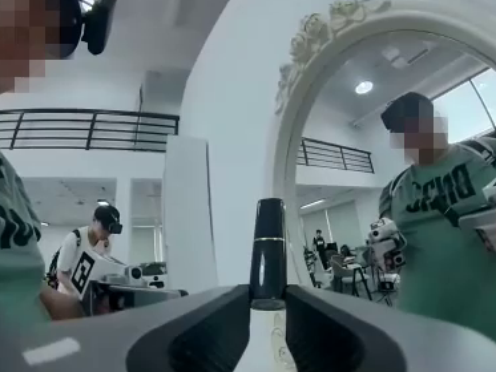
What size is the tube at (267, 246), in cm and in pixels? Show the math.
Actual size: about 6.6 cm
Opposite edges: (267, 198), (267, 303)
Size in the image = 303 - 198 = 105 px
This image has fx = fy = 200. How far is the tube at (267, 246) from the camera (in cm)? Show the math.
Distance = focal length * actual size / size in the image = 200 * 6.6 / 105 = 12.6 cm
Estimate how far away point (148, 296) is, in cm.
19.0
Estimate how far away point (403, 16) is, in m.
0.179
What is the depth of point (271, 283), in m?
0.107
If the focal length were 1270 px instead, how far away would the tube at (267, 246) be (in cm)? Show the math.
Distance = focal length * actual size / size in the image = 1270 * 6.6 / 105 = 79.8 cm
